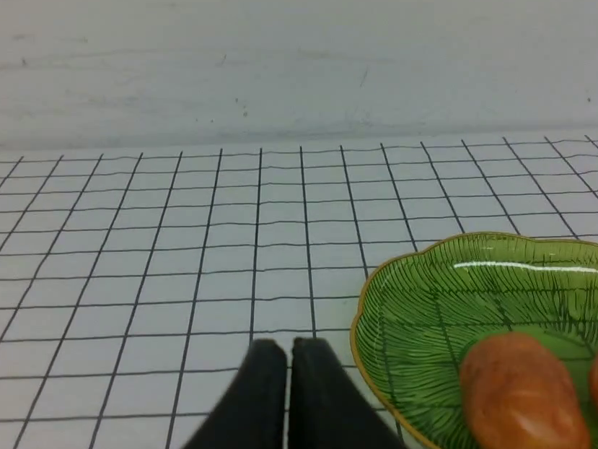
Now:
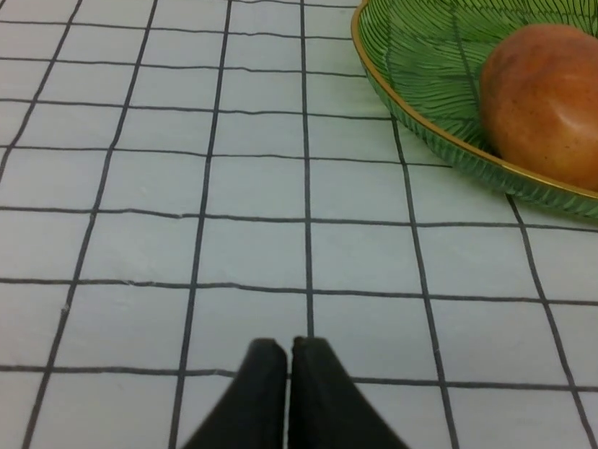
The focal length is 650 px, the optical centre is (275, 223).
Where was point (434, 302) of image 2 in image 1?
out of view
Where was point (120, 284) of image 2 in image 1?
out of view
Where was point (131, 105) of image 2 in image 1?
[178, 414]
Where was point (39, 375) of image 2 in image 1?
out of view
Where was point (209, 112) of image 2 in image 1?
hidden
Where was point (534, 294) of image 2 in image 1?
out of view
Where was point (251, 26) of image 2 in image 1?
[271, 323]
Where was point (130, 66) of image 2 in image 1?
[175, 374]
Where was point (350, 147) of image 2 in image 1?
hidden
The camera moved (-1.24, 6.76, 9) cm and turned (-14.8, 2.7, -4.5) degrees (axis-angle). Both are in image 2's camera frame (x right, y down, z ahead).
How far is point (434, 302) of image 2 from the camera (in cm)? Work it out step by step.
In image 1: out of view, so can't triangulate
Estimated depth ≈ 26.1 cm
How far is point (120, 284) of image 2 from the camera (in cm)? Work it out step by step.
In image 1: out of view, so can't triangulate
Estimated depth ≈ 25.9 cm
